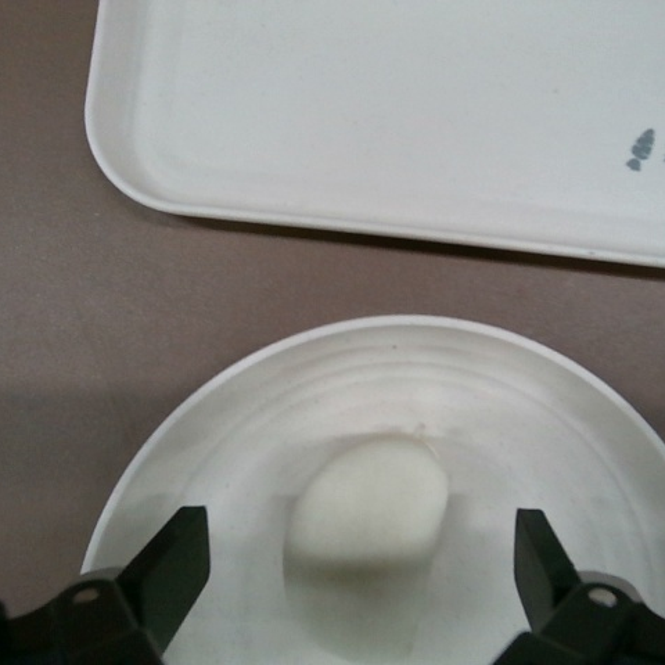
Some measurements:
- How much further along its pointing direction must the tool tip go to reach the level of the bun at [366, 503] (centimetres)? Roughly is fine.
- 1 centimetre.
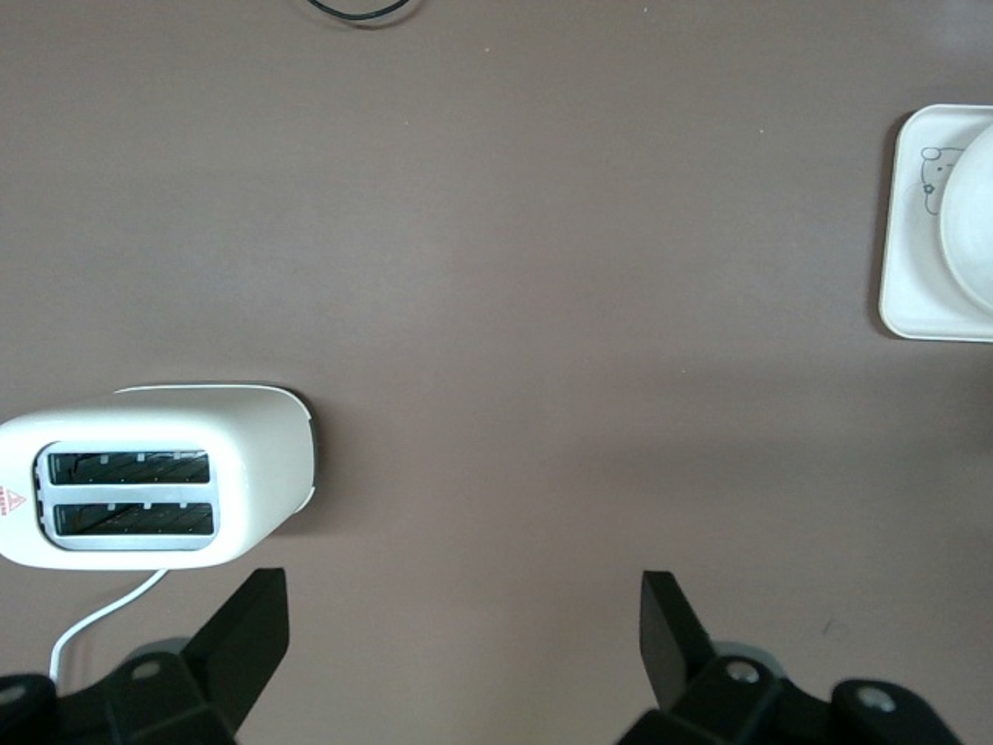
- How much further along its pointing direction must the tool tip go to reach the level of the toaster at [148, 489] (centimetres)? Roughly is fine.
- 32 centimetres.
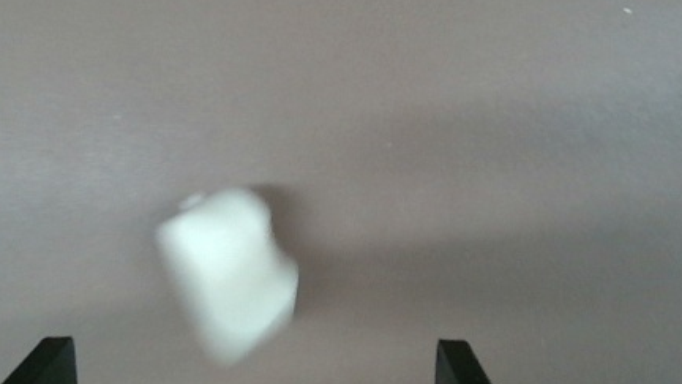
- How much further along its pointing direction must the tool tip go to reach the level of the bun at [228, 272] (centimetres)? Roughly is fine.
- 14 centimetres.
